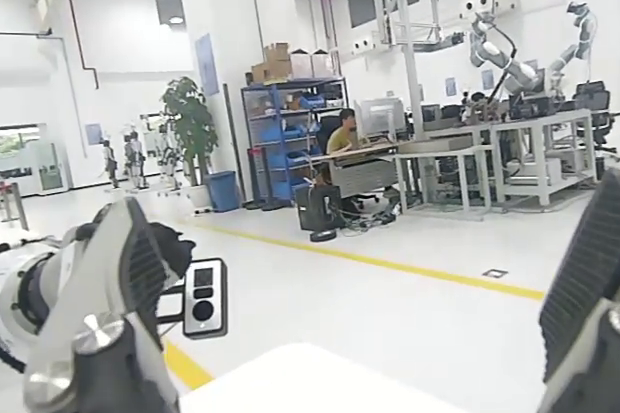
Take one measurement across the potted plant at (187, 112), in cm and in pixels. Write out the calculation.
Real span ≈ 120.4 cm
Opposite edges: (176, 80), (208, 171)
Span in pixels = √((208 − 176)² + (171 − 80)²) = 96 px
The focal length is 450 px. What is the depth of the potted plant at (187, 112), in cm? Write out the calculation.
Depth = focal length × real span ÷ span in pixels = 450 × 120.4 ÷ 96 = 564.4 cm
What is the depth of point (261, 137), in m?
5.202
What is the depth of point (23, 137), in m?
6.720
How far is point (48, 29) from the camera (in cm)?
686.3
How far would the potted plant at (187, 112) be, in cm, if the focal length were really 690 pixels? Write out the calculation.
Depth = focal length × real span ÷ span in pixels = 690 × 120.4 ÷ 96 = 865.4 cm
